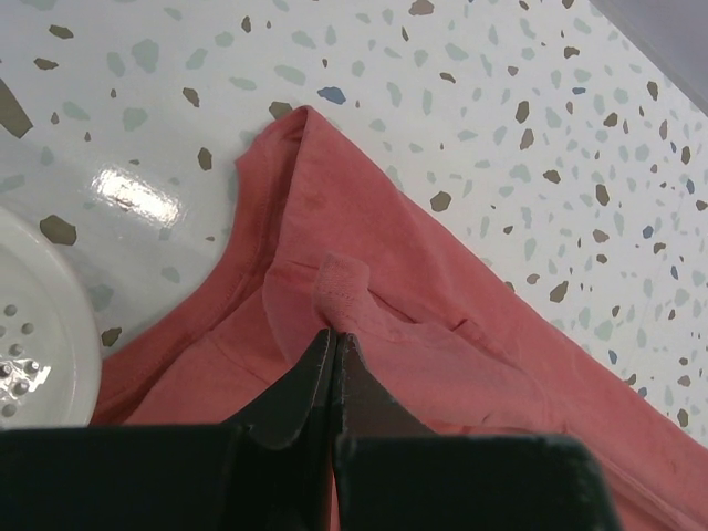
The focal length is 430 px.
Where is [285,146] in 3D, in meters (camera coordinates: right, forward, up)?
(-0.048, 0.276, 0.078)

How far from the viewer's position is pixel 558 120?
1.217ft

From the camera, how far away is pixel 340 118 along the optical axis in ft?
0.97

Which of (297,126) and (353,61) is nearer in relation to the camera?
(297,126)

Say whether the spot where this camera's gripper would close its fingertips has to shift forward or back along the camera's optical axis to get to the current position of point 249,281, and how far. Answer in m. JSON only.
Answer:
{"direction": "forward", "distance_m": 0.120}

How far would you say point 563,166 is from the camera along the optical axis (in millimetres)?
373

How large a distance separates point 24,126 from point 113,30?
0.07 metres

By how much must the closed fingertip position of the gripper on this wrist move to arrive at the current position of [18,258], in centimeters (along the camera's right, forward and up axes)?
(-12.0, 1.2, 2.8)

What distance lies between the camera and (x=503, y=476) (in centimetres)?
3.1

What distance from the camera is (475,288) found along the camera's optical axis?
1.085 ft

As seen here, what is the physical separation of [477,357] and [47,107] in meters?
0.31

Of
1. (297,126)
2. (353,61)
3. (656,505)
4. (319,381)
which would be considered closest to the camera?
(319,381)

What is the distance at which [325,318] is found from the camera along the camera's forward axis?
0.17 metres

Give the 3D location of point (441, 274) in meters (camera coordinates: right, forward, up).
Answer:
(0.058, 0.309, -0.004)

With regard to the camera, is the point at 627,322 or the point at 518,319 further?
the point at 627,322

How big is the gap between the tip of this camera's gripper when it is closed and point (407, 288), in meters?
0.16

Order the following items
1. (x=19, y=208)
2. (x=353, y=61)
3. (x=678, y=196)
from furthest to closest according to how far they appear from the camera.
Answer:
(x=678, y=196)
(x=353, y=61)
(x=19, y=208)

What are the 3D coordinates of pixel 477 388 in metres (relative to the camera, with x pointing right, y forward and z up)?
(0.085, 0.315, -0.088)

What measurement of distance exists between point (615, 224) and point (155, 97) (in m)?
0.39

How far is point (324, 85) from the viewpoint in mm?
292

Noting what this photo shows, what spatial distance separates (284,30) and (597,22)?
29.5 centimetres

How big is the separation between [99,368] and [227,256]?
0.11m

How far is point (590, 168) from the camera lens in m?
0.39

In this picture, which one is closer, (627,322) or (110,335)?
(110,335)

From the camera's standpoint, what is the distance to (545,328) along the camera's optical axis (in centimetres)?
35.9

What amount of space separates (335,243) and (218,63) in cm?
13.3

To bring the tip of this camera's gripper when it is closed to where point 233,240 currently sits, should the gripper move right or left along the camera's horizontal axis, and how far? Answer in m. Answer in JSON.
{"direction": "left", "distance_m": 0.070}
